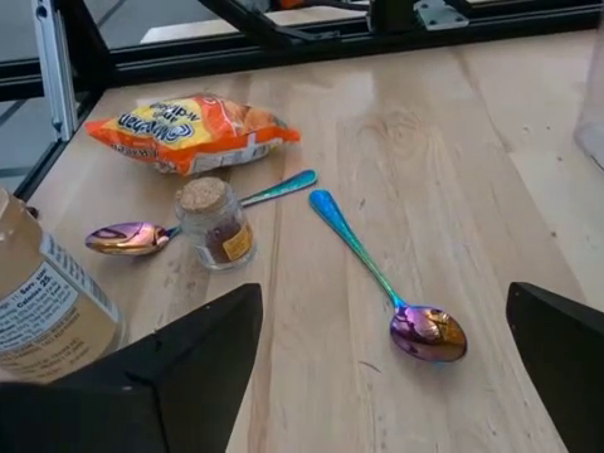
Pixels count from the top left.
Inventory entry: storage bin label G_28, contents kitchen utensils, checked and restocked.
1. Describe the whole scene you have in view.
A light wooden tabletop holds two iridescent spoons, a small glass jar with a cork stopper, and an orange and yellow snack packet. A tan container with a white label sits at the left edge, and part of a clear object shows at the right. Black gripper fingers reach in from the bottom, and a dark metal frame runs along the back.
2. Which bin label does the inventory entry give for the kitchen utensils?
The inventory entry gives the bin label G_28.
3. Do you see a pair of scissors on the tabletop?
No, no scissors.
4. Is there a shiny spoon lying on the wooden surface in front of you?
Yes, there is.
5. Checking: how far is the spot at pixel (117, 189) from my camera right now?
0.372 meters
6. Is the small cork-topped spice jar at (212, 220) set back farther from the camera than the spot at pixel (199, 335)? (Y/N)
Y
